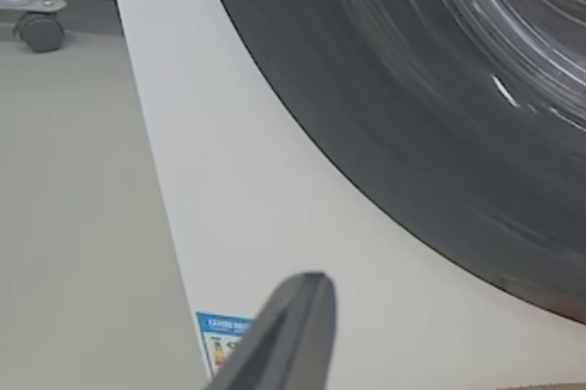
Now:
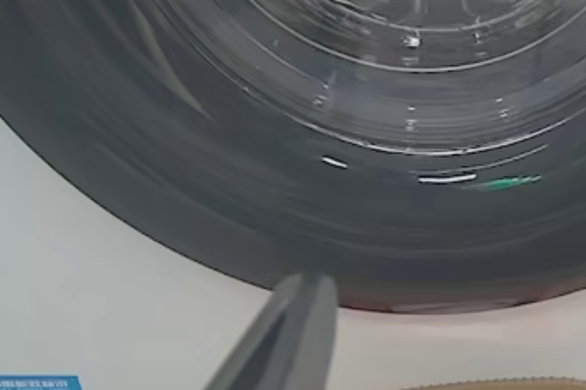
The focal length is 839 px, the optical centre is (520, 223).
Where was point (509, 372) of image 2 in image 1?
out of view
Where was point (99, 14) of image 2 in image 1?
out of view
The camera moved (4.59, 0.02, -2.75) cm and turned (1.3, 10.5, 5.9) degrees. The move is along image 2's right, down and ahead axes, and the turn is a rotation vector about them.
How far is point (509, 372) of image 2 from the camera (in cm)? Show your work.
In image 1: out of view, so can't triangulate
Depth by eye ≈ 55.3 cm
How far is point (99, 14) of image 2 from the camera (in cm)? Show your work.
In image 1: out of view, so can't triangulate
Depth by eye ≈ 39.4 cm
